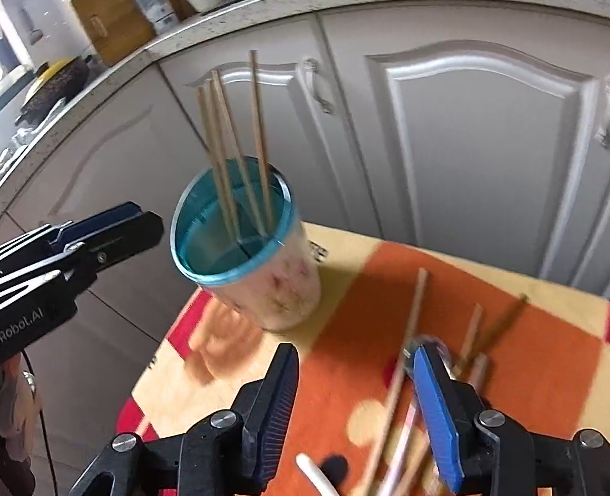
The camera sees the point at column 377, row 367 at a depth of 11.4 in.
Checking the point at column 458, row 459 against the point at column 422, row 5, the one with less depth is the point at column 458, row 459.
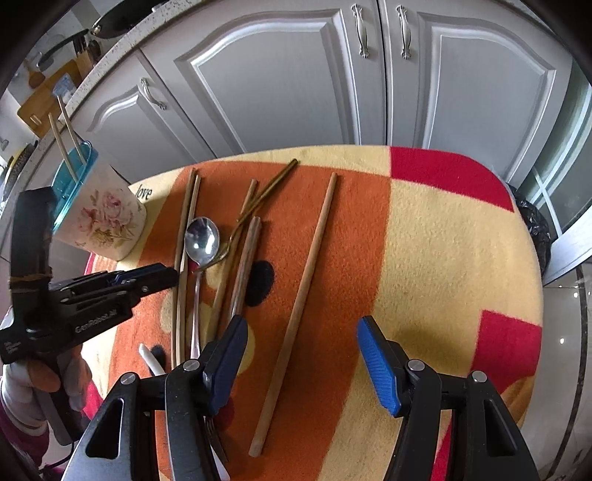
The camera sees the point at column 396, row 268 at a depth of 6.0 in.
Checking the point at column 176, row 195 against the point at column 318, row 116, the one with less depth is the point at column 176, row 195.
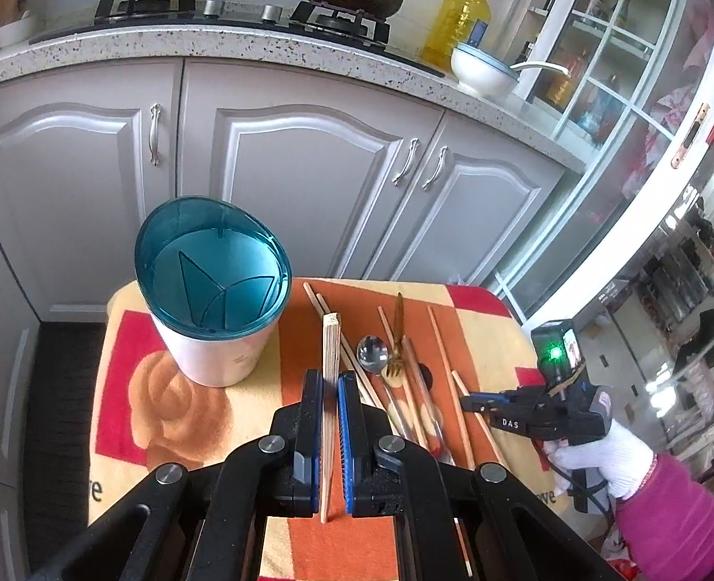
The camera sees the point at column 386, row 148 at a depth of 22.2 in.
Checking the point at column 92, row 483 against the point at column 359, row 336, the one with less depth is the point at column 92, row 483.
